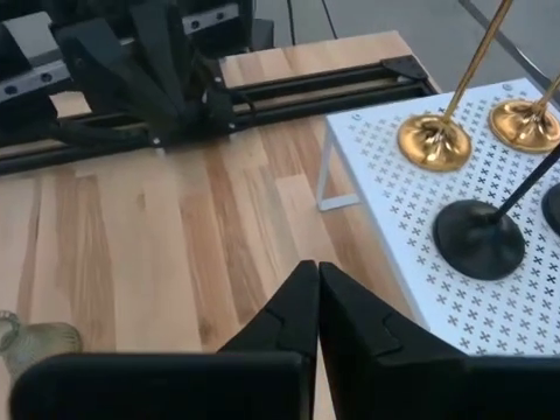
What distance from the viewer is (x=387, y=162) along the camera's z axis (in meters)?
0.338

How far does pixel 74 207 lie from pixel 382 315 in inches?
20.16

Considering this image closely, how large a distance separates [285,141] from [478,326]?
1.225ft

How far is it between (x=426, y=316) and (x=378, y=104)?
42.2cm

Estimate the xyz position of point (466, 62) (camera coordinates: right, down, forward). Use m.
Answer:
(0.995, -0.789, 2.007)

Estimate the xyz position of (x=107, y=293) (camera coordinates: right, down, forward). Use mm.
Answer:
(-196, 95, 430)

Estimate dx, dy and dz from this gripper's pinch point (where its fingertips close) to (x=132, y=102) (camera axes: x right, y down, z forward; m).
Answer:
(-0.095, -0.081, 0.106)

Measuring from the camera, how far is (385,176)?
0.329 m

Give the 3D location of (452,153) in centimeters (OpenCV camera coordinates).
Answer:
(15.1, -5.0, 33.0)

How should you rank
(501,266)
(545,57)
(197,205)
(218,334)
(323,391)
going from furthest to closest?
(545,57) → (197,205) → (218,334) → (323,391) → (501,266)

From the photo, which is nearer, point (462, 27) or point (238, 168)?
point (238, 168)

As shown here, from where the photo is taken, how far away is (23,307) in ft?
1.377

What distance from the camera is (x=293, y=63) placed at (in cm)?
65.4

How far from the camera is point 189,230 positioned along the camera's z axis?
475 mm

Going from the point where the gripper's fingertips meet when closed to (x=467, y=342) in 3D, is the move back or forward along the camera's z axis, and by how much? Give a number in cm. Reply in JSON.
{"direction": "forward", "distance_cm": 14.3}

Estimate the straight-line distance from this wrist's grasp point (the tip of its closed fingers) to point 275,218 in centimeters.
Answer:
37.7

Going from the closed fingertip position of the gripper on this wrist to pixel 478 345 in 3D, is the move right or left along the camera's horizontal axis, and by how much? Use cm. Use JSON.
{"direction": "right", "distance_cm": 12.2}

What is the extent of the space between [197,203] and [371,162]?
0.250 metres

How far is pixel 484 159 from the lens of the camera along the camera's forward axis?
34.1 centimetres

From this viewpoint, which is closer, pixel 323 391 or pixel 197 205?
pixel 323 391

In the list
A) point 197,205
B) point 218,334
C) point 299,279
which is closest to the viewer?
point 299,279

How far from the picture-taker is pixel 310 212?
1.608 ft

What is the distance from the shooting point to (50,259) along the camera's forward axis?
17.79 inches

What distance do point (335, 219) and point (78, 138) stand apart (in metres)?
0.361

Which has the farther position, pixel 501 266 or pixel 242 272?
pixel 242 272

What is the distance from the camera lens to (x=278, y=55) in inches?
26.23

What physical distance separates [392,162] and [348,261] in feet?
0.513
